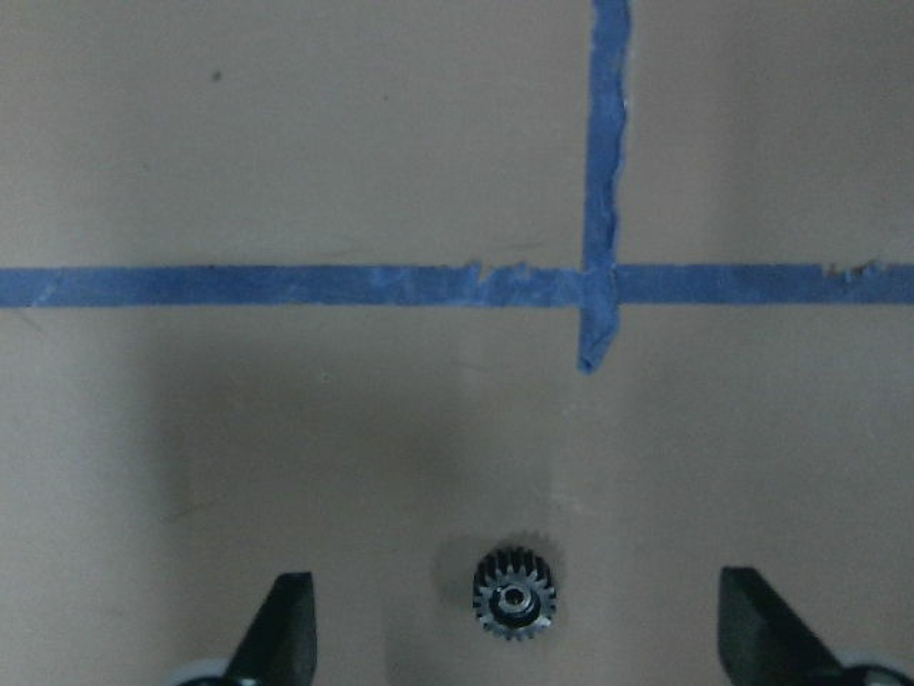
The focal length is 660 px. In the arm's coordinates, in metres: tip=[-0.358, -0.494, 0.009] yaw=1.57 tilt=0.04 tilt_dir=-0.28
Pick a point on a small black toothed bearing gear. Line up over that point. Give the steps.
Small black toothed bearing gear: at (511, 582)
Spot straight below the gripper: (508, 554)
Error right in the picture ~ 0.001 m
Error up in the picture ~ -0.007 m
Picture right, in the arm's axes = (cos(yaw), sin(yaw)) = (cos(1.57), sin(1.57)) = (0.001, 1.000)
Picture up, in the arm's axes = (-sin(yaw), cos(yaw)) = (-1.000, 0.001)
Move = error right * picture right + error up * picture up = 0.001 * (0.001, 1.000) + (-0.007) * (-1.000, 0.001) = (0.007, 0.001) m
Target = tip + move = (-0.358, -0.494) + (0.007, 0.001) = (-0.351, -0.493) m
Length of the move = sqrt(0.007**2 + 0.001**2) = 0.007 m
Lined up already (within 0.02 m)? 0.007 < 0.02, so yes
